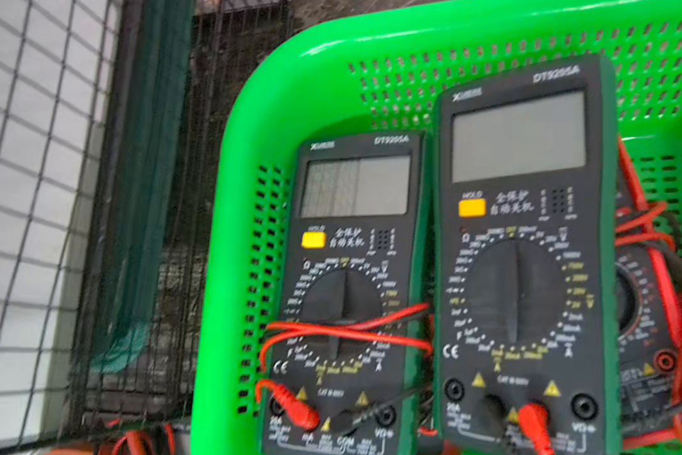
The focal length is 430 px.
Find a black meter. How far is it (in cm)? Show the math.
Location: (527, 125)
Endpoints: (437, 264), (612, 263)
Apparent span = √((612 - 437)² + (264 - 263)²) = 175 px
Actual span ≈ 7.6 cm
Depth = focal length · actual span / apparent span = 430 · 7.6 / 175 = 18.7 cm
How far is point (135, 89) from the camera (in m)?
0.23
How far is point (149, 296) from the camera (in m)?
0.23
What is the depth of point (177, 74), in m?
0.26
